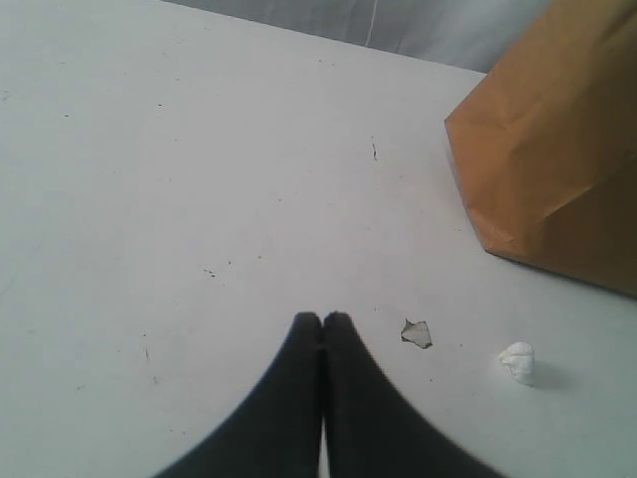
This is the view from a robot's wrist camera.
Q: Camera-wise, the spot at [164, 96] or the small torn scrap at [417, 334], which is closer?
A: The small torn scrap at [417, 334].
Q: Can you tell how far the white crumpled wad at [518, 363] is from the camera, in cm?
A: Approx. 30.9 centimeters.
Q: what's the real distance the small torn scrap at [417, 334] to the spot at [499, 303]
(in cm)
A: Approx. 7.9 centimeters.
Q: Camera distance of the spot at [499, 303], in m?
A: Approx. 0.362 meters.
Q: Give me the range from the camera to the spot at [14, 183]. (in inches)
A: Approx. 13.4 inches.
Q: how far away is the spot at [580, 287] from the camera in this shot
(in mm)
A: Approx. 398 millimeters.
